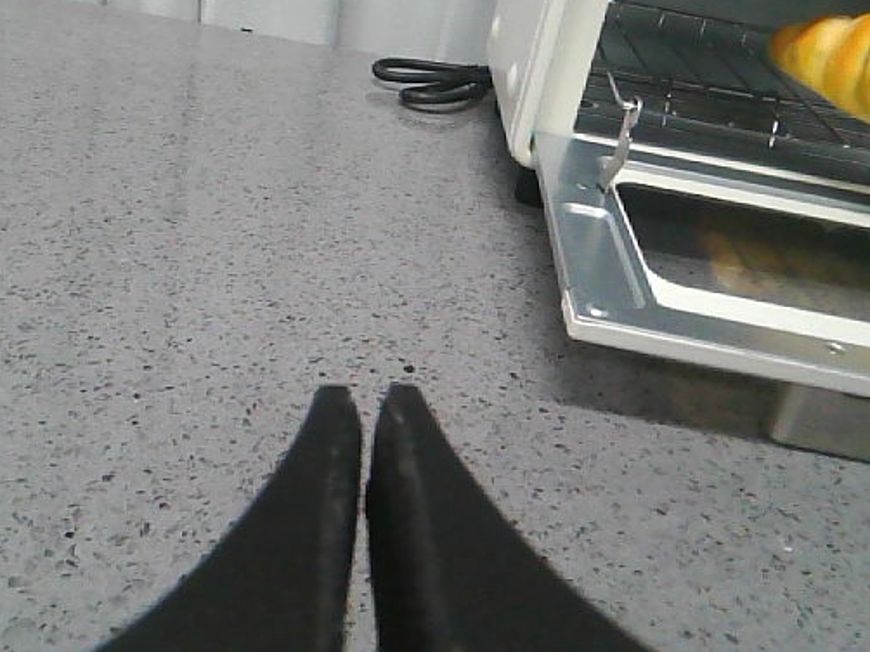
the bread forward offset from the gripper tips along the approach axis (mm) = 266
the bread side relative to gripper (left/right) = right
